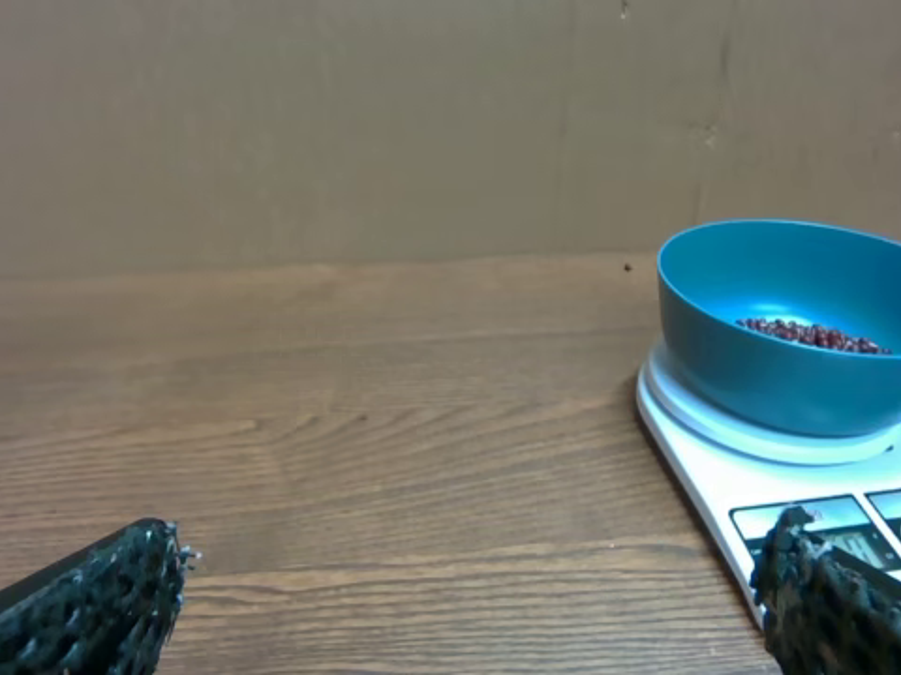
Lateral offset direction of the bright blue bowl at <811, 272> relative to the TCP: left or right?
right

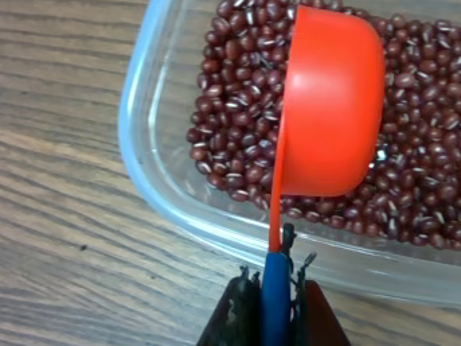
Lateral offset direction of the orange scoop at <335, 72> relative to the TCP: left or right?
right

